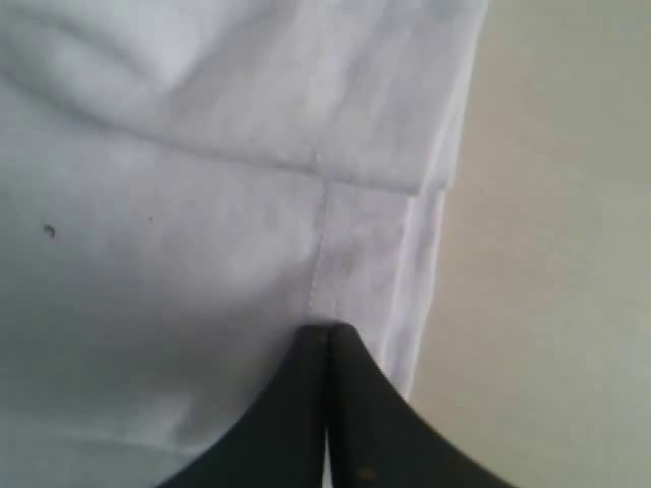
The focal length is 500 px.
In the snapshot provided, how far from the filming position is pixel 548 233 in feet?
0.398

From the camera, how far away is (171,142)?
112mm

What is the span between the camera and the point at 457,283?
0.403 ft

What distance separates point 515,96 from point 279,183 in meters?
0.059

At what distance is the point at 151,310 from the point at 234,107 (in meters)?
0.050

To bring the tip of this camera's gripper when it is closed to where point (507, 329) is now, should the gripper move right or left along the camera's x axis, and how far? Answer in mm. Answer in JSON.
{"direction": "right", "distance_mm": 43}

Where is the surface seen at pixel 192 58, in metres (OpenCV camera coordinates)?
(-0.029, -0.037, 0.111)

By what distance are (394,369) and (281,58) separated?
0.078 m

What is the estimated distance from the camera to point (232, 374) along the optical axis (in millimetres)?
118

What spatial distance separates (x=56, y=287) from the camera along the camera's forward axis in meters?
0.113

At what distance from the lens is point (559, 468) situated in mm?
125

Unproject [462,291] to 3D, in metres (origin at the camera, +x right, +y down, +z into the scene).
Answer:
(0.034, 0.016, 0.123)

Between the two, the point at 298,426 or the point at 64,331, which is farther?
the point at 64,331

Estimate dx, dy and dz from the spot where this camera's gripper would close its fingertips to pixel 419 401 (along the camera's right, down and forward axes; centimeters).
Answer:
(2.2, 1.0, 0.4)

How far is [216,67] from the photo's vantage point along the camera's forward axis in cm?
11.2

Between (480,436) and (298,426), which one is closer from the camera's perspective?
(298,426)

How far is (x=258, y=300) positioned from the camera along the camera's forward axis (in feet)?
0.383

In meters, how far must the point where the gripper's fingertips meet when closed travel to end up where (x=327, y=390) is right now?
0.019

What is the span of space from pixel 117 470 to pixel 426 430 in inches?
3.29

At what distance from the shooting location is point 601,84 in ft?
0.389

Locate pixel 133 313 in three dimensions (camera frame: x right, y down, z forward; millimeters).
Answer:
(-43, 20, 115)

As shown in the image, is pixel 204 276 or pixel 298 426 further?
pixel 204 276

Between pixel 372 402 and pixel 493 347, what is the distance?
2.07 inches

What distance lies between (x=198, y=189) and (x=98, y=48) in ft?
0.118
